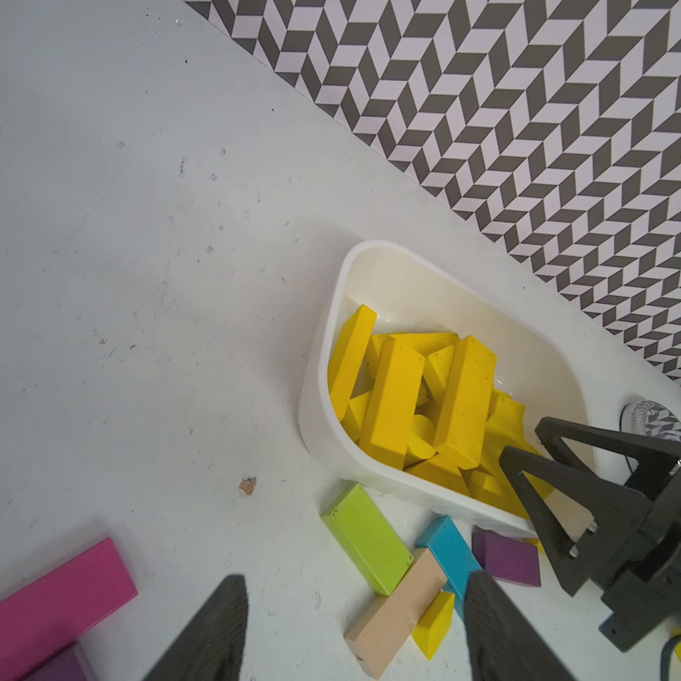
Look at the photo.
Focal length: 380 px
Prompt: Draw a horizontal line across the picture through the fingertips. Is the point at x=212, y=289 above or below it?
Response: Above.

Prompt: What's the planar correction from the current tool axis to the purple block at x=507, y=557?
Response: 13 centimeters right, 17 centimeters down.

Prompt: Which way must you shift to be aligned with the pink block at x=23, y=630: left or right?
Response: Left.

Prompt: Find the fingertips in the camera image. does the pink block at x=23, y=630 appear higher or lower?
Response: Lower.

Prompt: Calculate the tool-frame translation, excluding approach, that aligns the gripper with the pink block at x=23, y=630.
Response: 13 centimeters left, 8 centimeters down.

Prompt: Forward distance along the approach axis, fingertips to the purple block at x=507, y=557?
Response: 14 centimeters.

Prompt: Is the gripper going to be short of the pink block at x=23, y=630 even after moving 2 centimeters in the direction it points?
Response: Yep.

